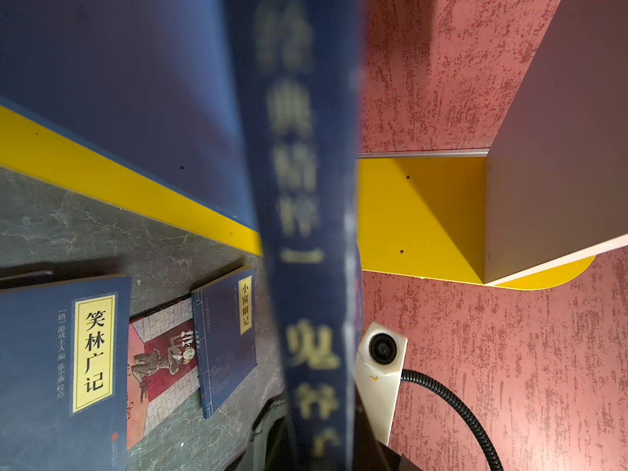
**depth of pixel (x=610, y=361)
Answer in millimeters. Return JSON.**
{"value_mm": 609}

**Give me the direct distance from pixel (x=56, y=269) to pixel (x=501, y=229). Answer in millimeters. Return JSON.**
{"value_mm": 471}

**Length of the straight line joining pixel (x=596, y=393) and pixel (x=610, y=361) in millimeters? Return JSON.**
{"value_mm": 80}

